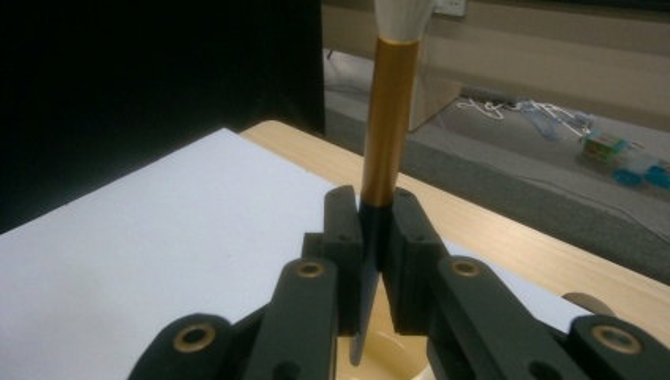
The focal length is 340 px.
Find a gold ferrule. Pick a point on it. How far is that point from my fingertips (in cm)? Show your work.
Where the fingertips would meet: pixel (361, 209), depth ≈ 11.2 cm
Gold ferrule: pixel (397, 56), depth ≈ 6.8 cm
Ahead = object depth - fingertip depth = 6.8 - 11.2 = -4.4 cm
Right of the fingertips ≈ 0.4 cm
Down from the fingertips ≈ -3.3 cm
Distance = sqrt(ahead^2 + right^2 + down^2) = sqrt((-4.4)^2 + 0.4^2 + (-3.3)^2) = 5.5 cm
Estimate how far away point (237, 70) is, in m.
1.279
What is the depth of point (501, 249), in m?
0.389
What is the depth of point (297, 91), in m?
1.466
